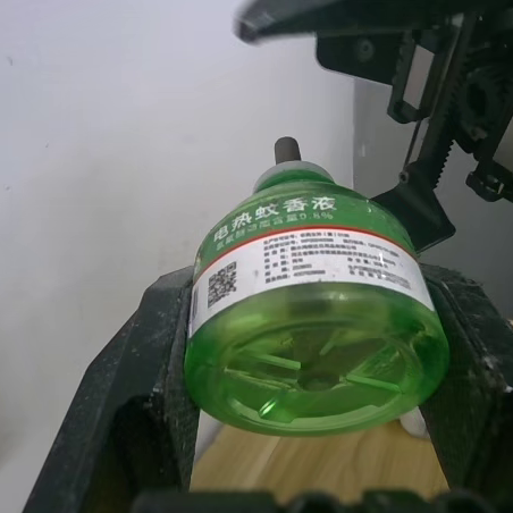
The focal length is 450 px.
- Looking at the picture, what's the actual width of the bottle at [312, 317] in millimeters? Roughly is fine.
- A grasp on the bottle at [312, 317] requires a jaw opening of about 46 mm.
